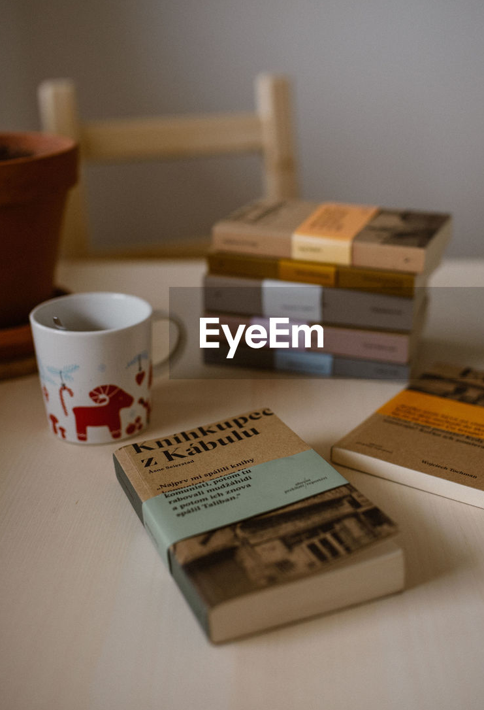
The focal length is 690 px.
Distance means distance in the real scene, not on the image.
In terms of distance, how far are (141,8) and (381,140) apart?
76 cm

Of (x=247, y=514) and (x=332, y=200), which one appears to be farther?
(x=332, y=200)

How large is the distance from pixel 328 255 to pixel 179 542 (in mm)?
345

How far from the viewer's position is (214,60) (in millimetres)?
1891

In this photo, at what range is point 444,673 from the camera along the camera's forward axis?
0.37 m

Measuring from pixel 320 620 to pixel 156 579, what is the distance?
0.10m

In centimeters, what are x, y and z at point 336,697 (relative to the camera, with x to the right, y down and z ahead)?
(5, 17, 35)

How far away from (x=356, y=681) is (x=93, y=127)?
3.06 feet

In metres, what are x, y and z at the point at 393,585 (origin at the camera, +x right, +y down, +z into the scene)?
(0.09, 0.14, 0.41)

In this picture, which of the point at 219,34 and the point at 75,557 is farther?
the point at 219,34

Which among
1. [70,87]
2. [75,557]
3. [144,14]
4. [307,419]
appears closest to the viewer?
[75,557]

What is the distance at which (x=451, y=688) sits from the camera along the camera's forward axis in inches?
14.1

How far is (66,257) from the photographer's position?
1093 millimetres

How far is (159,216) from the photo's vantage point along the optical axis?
201cm

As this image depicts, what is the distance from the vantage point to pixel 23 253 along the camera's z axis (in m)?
0.66

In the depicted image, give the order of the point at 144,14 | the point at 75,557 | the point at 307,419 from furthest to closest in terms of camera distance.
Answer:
the point at 144,14, the point at 307,419, the point at 75,557

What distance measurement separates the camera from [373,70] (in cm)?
193

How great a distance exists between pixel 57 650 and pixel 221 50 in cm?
180

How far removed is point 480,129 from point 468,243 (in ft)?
1.13

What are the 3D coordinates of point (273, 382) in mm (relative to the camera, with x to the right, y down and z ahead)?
(31, 27, 686)

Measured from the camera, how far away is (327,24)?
1.88 metres

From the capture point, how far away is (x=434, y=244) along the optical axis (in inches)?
26.0

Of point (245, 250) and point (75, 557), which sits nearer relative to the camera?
point (75, 557)
